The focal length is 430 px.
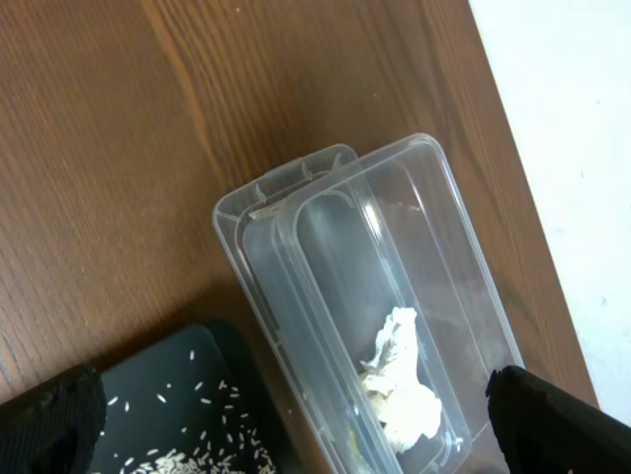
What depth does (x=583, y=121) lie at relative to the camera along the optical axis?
44.8 cm

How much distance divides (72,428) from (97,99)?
0.844ft

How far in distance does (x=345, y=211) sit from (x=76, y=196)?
207 millimetres

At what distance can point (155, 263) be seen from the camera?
29.4 cm

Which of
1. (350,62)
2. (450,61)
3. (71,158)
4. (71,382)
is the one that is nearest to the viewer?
(71,382)

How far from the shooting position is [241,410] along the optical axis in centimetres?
31.6

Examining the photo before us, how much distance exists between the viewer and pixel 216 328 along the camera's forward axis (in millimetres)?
310

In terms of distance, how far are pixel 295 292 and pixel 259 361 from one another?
0.106 metres

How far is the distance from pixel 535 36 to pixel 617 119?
11.6 cm

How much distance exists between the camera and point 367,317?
1.236 feet

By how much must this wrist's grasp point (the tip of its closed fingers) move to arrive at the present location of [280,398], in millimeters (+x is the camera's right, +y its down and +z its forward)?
(-23, 93, 241)

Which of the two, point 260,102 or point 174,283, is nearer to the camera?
point 174,283

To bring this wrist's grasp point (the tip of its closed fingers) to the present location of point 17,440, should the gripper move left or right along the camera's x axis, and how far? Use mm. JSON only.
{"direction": "left", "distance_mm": 43}

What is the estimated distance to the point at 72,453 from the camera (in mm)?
82

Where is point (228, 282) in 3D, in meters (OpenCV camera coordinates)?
(-0.066, 0.034, 0.320)

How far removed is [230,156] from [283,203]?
0.109 meters

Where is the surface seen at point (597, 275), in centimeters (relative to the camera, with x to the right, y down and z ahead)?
(32.4, 4.5, 50.3)

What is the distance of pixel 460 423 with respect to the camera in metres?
0.424

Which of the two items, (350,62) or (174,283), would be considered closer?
(174,283)

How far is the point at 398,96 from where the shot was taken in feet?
1.382

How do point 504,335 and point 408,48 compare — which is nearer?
point 504,335

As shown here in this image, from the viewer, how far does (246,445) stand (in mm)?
316

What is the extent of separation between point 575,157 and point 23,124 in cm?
50.7

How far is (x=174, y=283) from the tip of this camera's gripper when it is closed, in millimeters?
226

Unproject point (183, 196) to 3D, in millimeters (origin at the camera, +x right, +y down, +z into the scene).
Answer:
(-96, -29, 306)

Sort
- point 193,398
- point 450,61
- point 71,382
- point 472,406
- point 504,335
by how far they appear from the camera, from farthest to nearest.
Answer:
point 450,61 → point 472,406 → point 504,335 → point 193,398 → point 71,382

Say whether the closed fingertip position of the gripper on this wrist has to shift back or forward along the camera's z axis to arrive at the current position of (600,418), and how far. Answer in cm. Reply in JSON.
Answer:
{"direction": "back", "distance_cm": 2.5}
